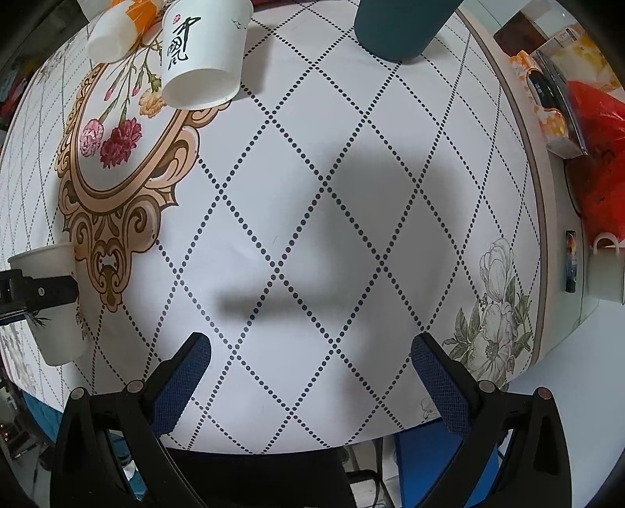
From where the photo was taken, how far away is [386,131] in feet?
0.580

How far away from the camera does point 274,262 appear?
0.561 ft

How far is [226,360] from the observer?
6.73 inches

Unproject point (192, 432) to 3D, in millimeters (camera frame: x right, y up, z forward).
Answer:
(-114, -161, 169)

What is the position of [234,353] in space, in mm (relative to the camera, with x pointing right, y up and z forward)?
(-60, -68, 172)

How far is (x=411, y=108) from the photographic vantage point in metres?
0.177

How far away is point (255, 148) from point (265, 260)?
8.6cm

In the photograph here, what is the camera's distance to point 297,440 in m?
0.183

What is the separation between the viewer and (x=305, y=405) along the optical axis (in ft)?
0.602

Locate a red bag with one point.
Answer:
(597, 156)

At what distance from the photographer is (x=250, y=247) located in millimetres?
168

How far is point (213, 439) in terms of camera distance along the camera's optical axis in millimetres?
172

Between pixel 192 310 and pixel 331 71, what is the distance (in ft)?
0.768

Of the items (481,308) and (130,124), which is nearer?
(130,124)

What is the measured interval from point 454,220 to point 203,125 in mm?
233

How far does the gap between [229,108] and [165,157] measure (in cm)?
6.4

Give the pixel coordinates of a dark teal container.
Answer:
[399, 27]

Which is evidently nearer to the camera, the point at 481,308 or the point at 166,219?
the point at 166,219

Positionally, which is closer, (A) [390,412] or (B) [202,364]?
(B) [202,364]
